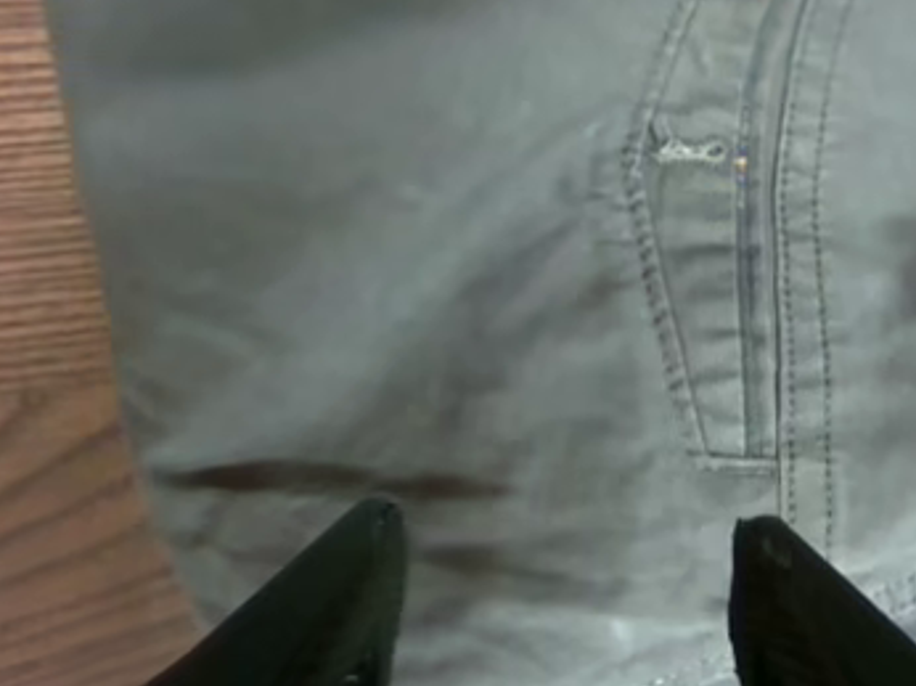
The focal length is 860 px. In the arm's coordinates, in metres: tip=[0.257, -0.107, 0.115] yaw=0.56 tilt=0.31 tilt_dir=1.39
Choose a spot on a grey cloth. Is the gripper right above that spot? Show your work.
Grey cloth: pixel (615, 78)
Where the gripper would land: (474, 290)
Gap right in the image ≈ 0.034 m
Gap up in the image ≈ 0.046 m
Image right, in the arm's axes = (cos(yaw), sin(yaw)) = (cos(0.56), sin(0.56)) = (0.847, 0.531)
Image up, in the arm's axes = (-sin(yaw), cos(yaw)) = (-0.531, 0.847)
Move = gap right × image right + gap up × image up = 0.034 × (0.847, 0.531) + 0.046 × (-0.531, 0.847) = (0.004, 0.057) m
New position = tip + move = (0.257, -0.107) + (0.004, 0.057) = (0.261, -0.050) m
Distance to move = √(0.004² + 0.057²) = 0.057 m
Lined up (within 0.02 m)? 0.057 ≥ 0.02, so no
